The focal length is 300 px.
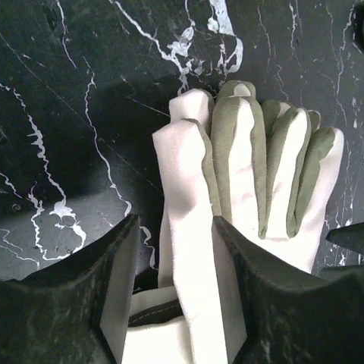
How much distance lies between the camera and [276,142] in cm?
18.4

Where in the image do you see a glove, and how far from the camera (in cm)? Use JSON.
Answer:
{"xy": [258, 167], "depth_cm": 18.5}

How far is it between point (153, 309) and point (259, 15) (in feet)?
0.640

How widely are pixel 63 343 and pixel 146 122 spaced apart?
123mm

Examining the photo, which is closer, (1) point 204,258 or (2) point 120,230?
(2) point 120,230

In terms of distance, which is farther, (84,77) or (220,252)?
(84,77)

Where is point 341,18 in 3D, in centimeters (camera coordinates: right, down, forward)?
(12.3, -12.6, 23.0)

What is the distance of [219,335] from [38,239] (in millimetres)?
123

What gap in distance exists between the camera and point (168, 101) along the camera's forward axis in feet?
0.549

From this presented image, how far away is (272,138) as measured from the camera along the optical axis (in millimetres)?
186

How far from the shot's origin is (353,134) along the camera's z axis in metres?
0.281

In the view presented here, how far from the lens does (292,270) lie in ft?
0.266

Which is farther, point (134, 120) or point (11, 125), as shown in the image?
point (134, 120)

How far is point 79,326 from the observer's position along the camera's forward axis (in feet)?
0.202

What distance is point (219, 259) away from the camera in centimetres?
12.2

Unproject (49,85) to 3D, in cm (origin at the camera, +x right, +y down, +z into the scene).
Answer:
(-6.0, -4.3, 13.3)

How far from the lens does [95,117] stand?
0.147 m

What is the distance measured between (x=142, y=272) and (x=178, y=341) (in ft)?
0.150
